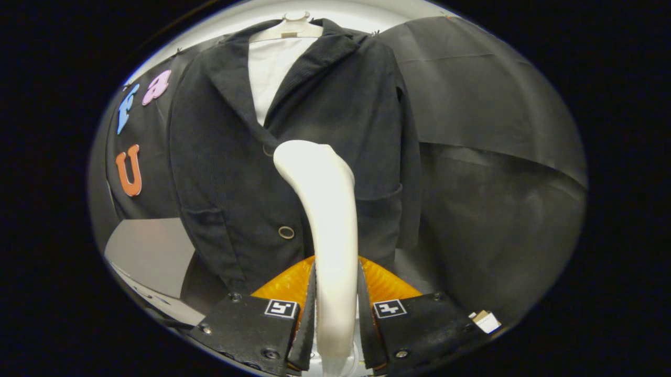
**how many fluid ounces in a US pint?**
A US pint is 16 US fluid ounces.

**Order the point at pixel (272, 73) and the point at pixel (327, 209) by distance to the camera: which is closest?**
the point at pixel (327, 209)

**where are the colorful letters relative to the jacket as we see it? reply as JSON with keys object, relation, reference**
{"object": "colorful letters", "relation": "left of", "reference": "jacket"}

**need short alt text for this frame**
Gripper holding a curved white object before a hanging dark blazer

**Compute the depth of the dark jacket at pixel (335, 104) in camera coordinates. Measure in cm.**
~18.8 centimetres

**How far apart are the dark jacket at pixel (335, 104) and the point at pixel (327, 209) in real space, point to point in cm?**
~15.7 centimetres

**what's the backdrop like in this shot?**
It's mostly dark, black-looking sheets or panels, with a lighter strip at the top.

